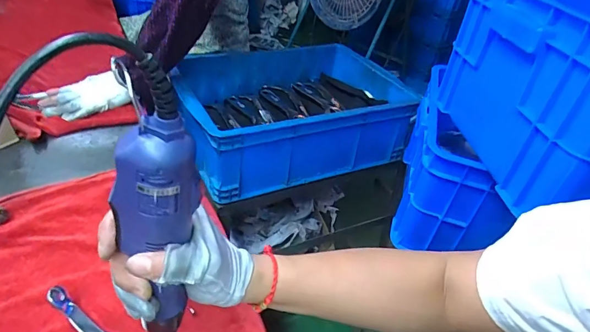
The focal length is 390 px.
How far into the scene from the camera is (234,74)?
97.3 cm

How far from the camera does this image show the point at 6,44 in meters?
0.868

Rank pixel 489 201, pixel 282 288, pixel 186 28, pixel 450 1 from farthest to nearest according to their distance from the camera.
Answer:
pixel 450 1 > pixel 186 28 > pixel 489 201 > pixel 282 288

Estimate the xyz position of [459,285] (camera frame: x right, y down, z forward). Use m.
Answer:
(0.150, 0.109, 0.358)

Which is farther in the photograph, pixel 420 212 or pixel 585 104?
pixel 420 212

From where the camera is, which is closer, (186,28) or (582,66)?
(582,66)

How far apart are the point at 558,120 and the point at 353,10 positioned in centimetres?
156.3

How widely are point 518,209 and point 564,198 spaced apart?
46 millimetres

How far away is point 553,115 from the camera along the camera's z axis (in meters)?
0.398

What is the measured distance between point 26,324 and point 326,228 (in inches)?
28.28

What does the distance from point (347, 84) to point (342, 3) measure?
1024 mm

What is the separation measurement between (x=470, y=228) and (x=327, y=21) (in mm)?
1605

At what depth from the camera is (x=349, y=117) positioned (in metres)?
0.778

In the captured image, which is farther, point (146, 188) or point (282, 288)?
point (282, 288)

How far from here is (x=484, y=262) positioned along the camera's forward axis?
33.3 centimetres

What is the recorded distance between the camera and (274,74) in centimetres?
100.4

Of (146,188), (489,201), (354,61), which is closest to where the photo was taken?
(146,188)

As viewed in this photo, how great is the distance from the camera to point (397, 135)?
0.890 m

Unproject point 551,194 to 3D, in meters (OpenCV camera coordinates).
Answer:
(0.269, 0.030, 0.412)

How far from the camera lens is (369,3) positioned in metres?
1.750

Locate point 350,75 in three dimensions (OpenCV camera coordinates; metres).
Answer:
(0.143, -0.234, 1.014)

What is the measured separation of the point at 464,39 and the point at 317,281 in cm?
44.4

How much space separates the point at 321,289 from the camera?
0.338 meters
